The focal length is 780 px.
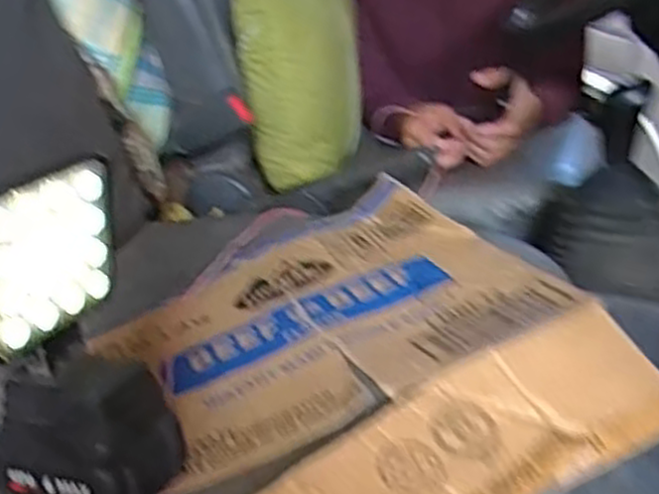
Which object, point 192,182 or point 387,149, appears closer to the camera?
point 192,182

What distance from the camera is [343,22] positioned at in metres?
1.139

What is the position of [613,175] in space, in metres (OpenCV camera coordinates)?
(0.291, -0.073, 0.798)

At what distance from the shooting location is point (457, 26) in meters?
1.314

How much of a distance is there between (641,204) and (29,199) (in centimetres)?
58.4

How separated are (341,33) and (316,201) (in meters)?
0.344

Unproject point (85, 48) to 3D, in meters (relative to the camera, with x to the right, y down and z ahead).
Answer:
(-0.278, -0.227, 0.897)

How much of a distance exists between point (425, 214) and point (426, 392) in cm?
25.4

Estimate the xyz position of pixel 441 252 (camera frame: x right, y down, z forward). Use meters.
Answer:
(0.107, 0.005, 0.746)

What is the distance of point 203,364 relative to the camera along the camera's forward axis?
660 mm

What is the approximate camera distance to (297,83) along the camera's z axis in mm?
1038

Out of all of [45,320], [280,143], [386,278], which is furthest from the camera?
[280,143]

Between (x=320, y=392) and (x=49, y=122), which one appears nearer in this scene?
(x=320, y=392)

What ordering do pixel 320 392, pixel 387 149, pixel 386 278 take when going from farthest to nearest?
pixel 387 149 > pixel 386 278 > pixel 320 392

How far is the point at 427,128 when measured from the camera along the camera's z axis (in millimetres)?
1075

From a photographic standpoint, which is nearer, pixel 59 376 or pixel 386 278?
pixel 59 376

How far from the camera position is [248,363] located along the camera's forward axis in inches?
25.46

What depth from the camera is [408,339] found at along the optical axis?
0.623 metres

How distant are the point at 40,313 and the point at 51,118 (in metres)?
0.449

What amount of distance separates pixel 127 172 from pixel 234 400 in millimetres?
391

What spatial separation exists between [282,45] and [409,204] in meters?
0.343

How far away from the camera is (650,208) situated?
2.534 feet

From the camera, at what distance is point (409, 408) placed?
0.548 meters
